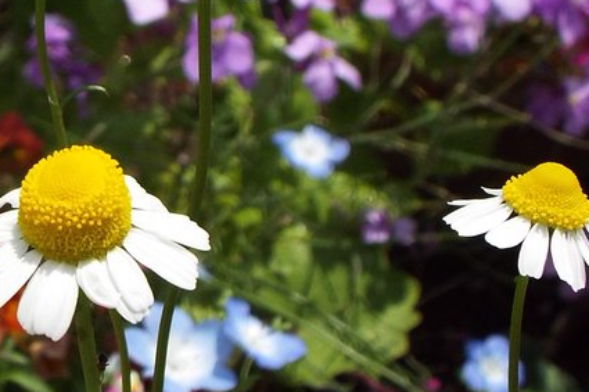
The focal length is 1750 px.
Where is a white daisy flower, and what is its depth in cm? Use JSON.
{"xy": [76, 241], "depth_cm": 15.6}
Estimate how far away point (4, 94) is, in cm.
35.9
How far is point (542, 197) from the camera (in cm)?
16.9
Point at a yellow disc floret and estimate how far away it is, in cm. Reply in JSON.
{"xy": [75, 205], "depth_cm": 15.4}
